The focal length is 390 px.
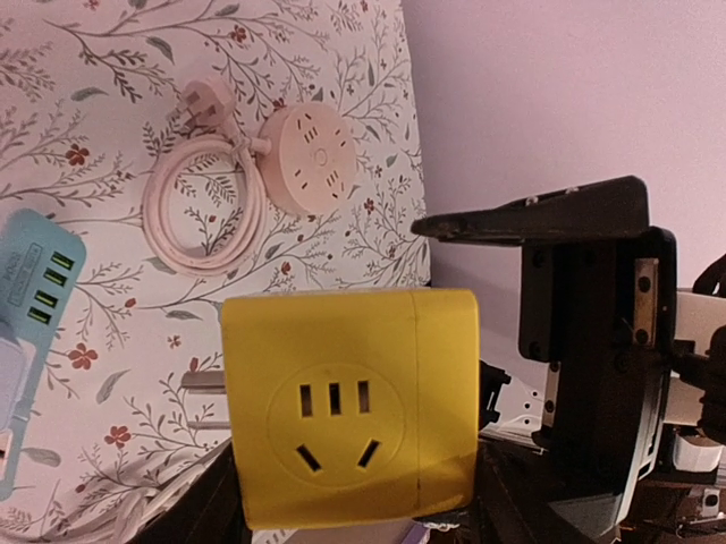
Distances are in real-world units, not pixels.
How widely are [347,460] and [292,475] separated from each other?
1.3 centimetres

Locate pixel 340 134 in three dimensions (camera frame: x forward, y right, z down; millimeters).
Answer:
(340, -18, -120)

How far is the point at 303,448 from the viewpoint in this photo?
7.8 centimetres

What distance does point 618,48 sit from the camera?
380mm

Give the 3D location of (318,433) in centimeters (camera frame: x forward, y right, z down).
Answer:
(7.8, -0.9, 3.6)

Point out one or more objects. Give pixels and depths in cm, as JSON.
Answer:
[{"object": "round pink socket", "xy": [314, 159], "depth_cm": 31.6}]

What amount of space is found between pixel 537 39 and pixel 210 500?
58.8 centimetres

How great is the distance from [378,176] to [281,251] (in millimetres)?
174

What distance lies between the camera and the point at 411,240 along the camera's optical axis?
529mm

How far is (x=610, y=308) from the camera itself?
0.127m

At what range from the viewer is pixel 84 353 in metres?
0.195

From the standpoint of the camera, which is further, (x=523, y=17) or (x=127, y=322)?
(x=523, y=17)

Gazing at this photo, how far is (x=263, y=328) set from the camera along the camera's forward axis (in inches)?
3.08

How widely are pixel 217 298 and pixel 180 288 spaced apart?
0.033 m

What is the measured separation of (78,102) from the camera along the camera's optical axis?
0.176 m

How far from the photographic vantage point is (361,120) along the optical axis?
411 mm

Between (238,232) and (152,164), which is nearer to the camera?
(152,164)
